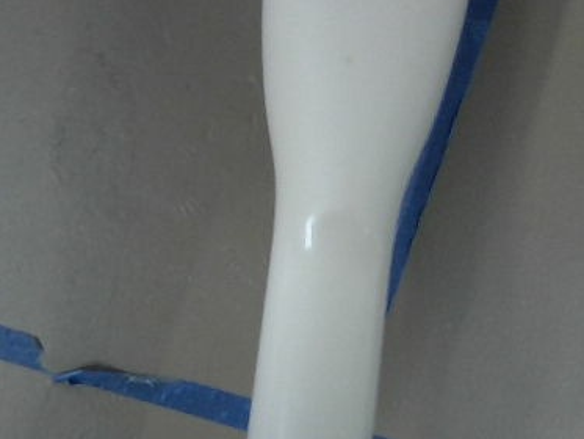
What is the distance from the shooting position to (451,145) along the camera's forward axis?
0.190 m

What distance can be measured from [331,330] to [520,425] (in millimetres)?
96

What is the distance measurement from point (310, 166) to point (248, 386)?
0.085 m

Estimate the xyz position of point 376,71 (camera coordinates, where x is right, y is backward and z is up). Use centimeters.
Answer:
(1.5, -13.7, 2.7)

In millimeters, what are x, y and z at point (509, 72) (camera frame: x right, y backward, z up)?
(54, -187, 36)

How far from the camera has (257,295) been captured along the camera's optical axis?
19.6 centimetres

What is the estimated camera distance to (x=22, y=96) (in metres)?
0.186

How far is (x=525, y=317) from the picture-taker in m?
0.198

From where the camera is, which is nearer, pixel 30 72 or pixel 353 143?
pixel 353 143

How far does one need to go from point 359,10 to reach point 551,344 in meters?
0.112

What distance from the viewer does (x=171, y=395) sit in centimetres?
20.0

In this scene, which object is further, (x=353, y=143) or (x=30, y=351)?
(x=30, y=351)

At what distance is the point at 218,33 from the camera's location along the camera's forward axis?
18.5 centimetres

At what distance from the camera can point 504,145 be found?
190 mm

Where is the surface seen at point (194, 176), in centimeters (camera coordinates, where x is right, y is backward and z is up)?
(-2.5, -19.0, 1.1)

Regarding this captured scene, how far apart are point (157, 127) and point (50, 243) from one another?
0.140 ft

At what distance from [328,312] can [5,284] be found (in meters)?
0.104

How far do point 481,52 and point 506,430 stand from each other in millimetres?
102

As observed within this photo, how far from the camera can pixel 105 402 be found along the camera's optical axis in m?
0.200

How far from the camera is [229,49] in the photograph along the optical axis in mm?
185

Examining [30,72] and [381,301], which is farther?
[30,72]
